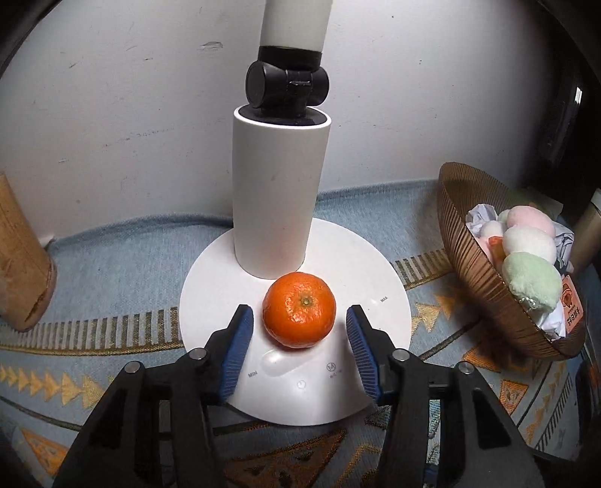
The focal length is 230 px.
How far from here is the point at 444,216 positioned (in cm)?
16.2

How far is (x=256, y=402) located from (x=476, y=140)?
370 mm

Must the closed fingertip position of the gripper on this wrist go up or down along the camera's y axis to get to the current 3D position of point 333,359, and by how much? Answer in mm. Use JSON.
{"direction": "down", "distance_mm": 27}

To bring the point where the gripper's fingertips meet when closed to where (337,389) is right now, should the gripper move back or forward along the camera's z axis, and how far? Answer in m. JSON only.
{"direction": "back", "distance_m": 0.021}

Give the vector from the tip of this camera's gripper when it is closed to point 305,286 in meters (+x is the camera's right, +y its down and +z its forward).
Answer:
(0.004, -0.017, -0.017)

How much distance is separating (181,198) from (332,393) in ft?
0.59

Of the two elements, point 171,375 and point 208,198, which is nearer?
point 171,375

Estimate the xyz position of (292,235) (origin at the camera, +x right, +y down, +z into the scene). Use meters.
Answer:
(-0.003, -0.008, 0.127)

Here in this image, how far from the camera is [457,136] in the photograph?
0.21 m

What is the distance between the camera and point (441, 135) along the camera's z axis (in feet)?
0.66

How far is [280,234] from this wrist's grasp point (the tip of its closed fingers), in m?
0.04

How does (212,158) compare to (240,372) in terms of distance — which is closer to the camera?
(240,372)

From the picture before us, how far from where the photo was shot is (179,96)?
0.372 feet

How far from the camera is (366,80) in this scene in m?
0.14

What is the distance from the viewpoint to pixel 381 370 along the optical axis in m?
0.07

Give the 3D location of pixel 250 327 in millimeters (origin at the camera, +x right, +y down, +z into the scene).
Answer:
(-25, 40, 114)

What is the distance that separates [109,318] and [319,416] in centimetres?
16.0

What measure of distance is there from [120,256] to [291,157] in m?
0.17

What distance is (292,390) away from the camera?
4.18 inches

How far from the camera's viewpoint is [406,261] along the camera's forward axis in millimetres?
201

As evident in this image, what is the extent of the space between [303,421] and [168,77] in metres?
0.22

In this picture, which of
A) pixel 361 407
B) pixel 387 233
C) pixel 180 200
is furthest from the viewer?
pixel 387 233

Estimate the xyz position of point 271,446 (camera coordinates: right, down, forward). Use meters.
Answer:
(-0.015, 0.111, 0.095)

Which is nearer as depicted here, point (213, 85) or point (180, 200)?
point (213, 85)

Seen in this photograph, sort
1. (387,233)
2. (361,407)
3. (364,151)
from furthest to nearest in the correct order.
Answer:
(387,233)
(364,151)
(361,407)

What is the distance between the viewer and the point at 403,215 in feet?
0.79

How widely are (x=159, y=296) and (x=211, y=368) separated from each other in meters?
0.10
